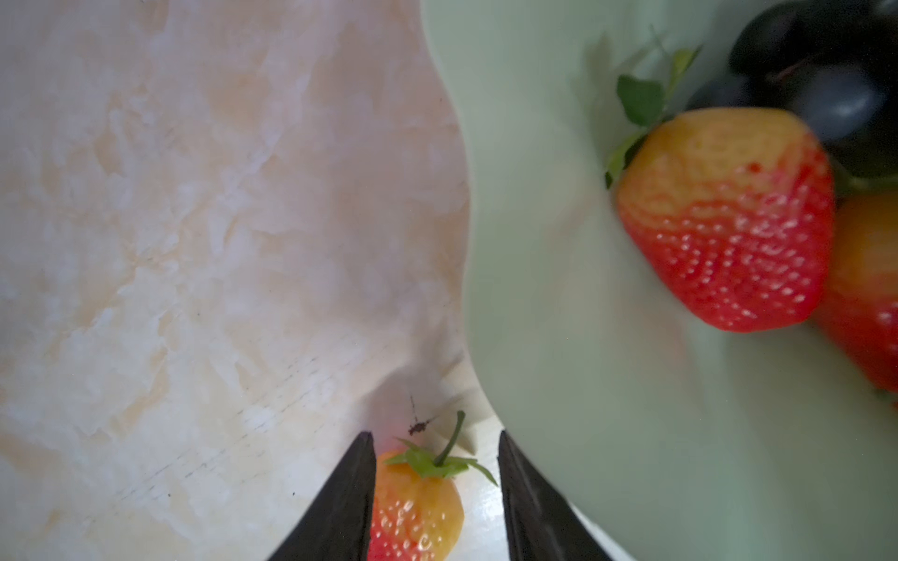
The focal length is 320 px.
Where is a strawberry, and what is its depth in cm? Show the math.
Pixel: (727, 197)
Opposite edges: (725, 108), (725, 330)
Span in pixels = 330 - 108 = 222 px
Physical span ~ 6.0 cm
Depth = focal length * physical span / span in pixels = 320 * 6.0 / 222 = 8.6 cm
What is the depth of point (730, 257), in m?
0.084
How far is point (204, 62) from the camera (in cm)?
13.1
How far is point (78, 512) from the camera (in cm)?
17.6
